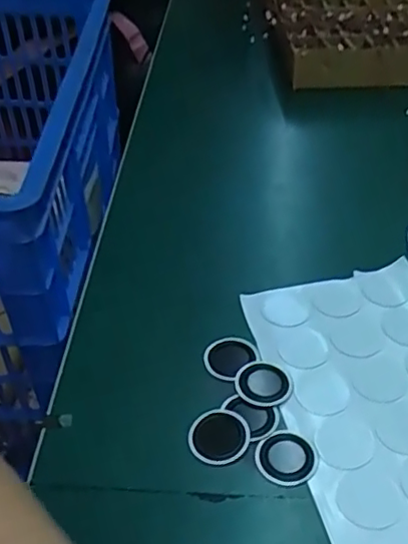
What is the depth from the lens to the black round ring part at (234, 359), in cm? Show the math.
Edges: (202, 358), (258, 358)
True size across the view: about 4.0 cm
Size in pixels = 258 - 202 = 56 px
Focal length: about 600 px
Distance from the camera = focal length * true size / size in pixels = 600 * 4.0 / 56 = 42.9 cm
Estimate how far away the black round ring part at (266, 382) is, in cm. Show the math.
Edges: (234, 385), (291, 385)
True size across the view: about 3.9 cm
Size in pixels = 291 - 234 = 57 px
Distance from the camera = focal length * true size / size in pixels = 600 * 3.9 / 57 = 41.1 cm
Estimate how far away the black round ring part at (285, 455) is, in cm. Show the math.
Edges: (254, 459), (316, 459)
True size across the view: about 3.9 cm
Size in pixels = 316 - 254 = 62 px
Distance from the camera = focal length * true size / size in pixels = 600 * 3.9 / 62 = 37.7 cm
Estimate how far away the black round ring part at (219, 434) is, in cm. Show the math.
Edges: (187, 439), (251, 439)
True size across the view: about 4.1 cm
Size in pixels = 251 - 187 = 64 px
Distance from the camera = focal length * true size / size in pixels = 600 * 4.1 / 64 = 38.4 cm
